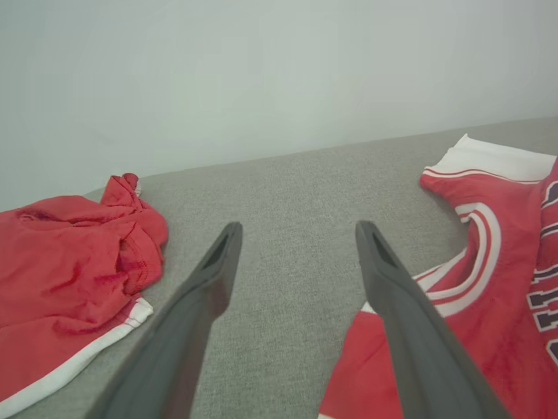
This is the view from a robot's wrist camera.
Estimate how far from the lens point column 108, row 71 is.
[1] 88 inches
[2] 9 inches
[3] 41 inches
[4] 19 inches
4
Estimate depth: point column 331, row 329.
[1] 5 inches
[2] 11 inches
[3] 3 inches
[4] 7 inches
4
dist point column 258, row 67 to point column 499, row 245?
[1] 2 inches
[2] 4 inches
[3] 18 inches
[4] 9 inches
3
How far is point column 526, row 146 from me, looking through this camera?
[1] 7 inches
[2] 13 inches
2
Depth reading at point column 499, row 245?
[1] 12 inches
[2] 7 inches
2
Judging from the image, how far is point column 434, row 29 from point column 103, row 263?
[1] 104 inches
[2] 24 inches
[3] 11 inches
[4] 50 inches
2
State how much farther from the camera point column 258, row 67 is than point column 103, row 263.
[1] 5 inches
[2] 3 inches
[3] 10 inches
3
How far is point column 434, row 29 from me, looking through this camera?
[1] 19 inches
[2] 8 inches
[3] 29 inches
[4] 12 inches
1
